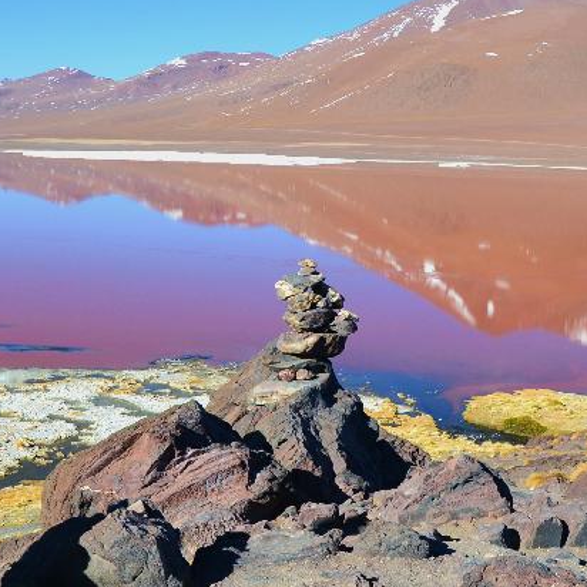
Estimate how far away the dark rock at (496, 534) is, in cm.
919.9
